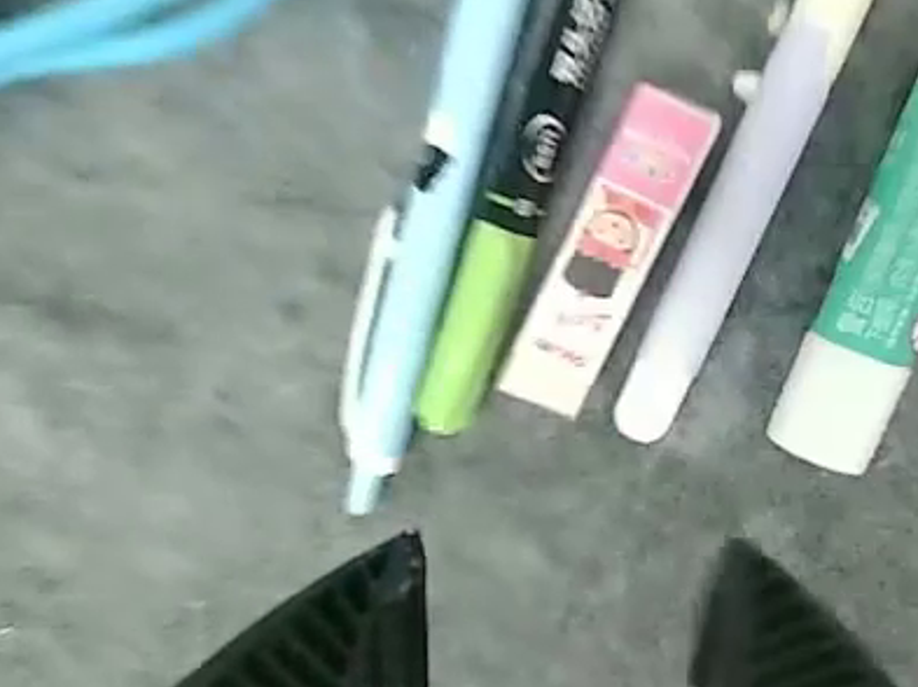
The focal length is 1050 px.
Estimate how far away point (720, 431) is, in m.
0.21
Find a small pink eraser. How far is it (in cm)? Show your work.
Location: (657, 150)
Edges: (537, 406), (681, 101)
Span in the image = √((681 - 537)² + (406 - 101)²) = 337 px
Real span ≈ 6.0 cm
Distance from the camera = focal length · real span / span in the image = 1050 · 6.0 / 337 = 18.7 cm
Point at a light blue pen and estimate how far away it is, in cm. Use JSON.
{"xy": [419, 232], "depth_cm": 19.7}
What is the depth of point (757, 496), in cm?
21.5
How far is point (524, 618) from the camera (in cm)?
22.0
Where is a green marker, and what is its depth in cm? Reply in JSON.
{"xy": [529, 155], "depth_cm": 19.2}
